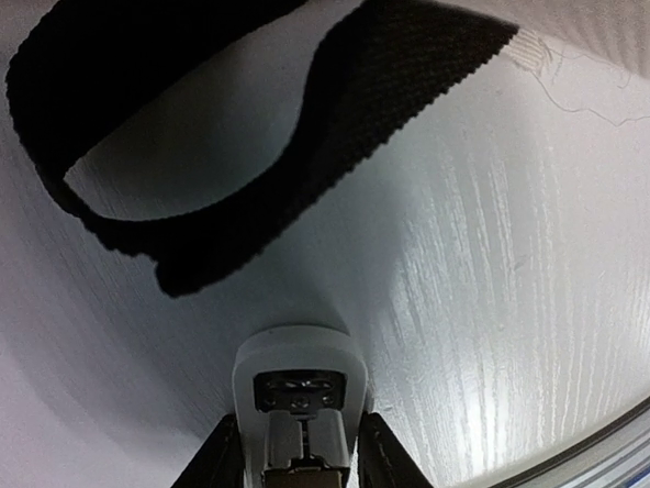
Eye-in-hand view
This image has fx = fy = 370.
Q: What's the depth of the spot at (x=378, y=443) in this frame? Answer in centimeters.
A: 7.7 cm
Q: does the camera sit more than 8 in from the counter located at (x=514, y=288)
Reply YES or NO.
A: NO
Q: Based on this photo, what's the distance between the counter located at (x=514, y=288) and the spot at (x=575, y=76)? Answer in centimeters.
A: 5.1 cm
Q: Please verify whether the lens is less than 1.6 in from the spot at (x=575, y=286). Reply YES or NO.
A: NO
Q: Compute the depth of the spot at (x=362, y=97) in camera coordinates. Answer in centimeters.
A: 6.1 cm
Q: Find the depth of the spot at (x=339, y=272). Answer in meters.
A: 0.075 m
